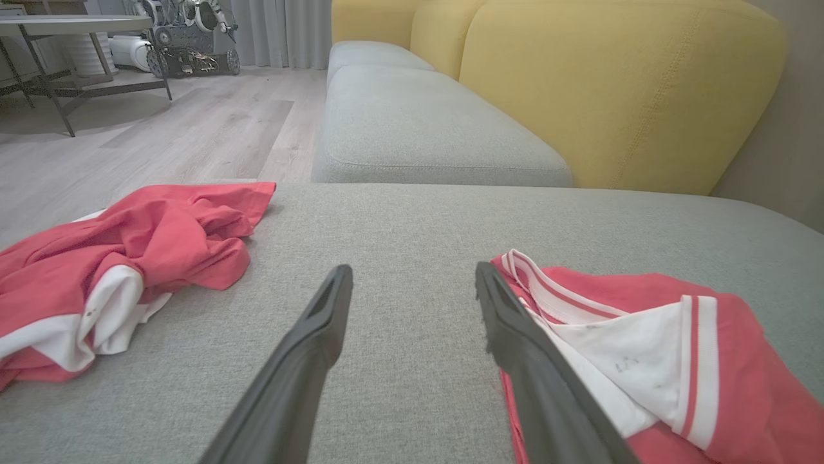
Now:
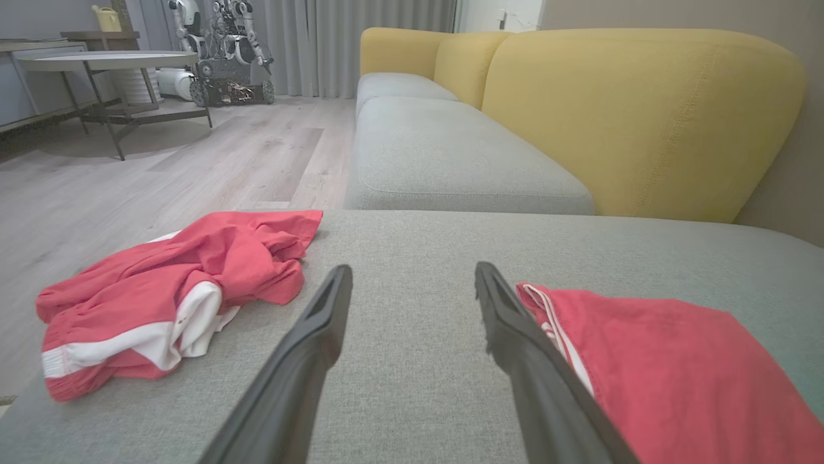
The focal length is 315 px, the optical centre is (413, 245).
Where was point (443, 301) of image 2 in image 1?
[409, 281]
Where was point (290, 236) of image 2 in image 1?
[232, 211]
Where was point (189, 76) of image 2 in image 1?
[145, 44]
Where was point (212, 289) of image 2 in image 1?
[128, 273]
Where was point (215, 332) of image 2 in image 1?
[139, 324]
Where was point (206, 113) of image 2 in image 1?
[164, 85]
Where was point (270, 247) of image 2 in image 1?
[207, 224]
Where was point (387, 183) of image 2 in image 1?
[355, 155]
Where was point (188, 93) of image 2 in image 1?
[146, 63]
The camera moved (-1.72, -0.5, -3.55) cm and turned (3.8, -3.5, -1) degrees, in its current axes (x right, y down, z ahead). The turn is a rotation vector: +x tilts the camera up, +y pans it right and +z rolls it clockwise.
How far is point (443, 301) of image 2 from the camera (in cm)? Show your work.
Same point in image 1: (409, 281)
Lens distortion: small
Without the rotation = (409, 281) rotated by (-3.8, 3.5, 1) degrees = (427, 303)
Parallax in x = 427 - 443 = -16 px
Pixels from centre = 427 - 413 = 14 px
Depth = (focal length * move right - pixels from centre * move ahead) / parallax = (315 * (-1.72) - 14 * (-3.55)) / (-16) = (-541.8 - (-49.7)) / (-16) = -492.1 / (-16) = 30.8 cm
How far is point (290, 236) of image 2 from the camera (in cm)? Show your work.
Same point in image 1: (232, 211)
Lens distortion: small
Without the rotation = (232, 211) rotated by (-3.8, 3.5, 1) degrees = (258, 230)
Parallax in x = 258 - 290 = -32 px
Pixels from centre = 258 - 413 = -155 px
Depth = (focal length * move right - pixels from centre * move ahead) / parallax = (315 * (-1.72) - (-155) * (-3.55)) / (-32) = (-541.8 - 550.25) / (-32) = -1092.05 / (-32) = 34.1 cm
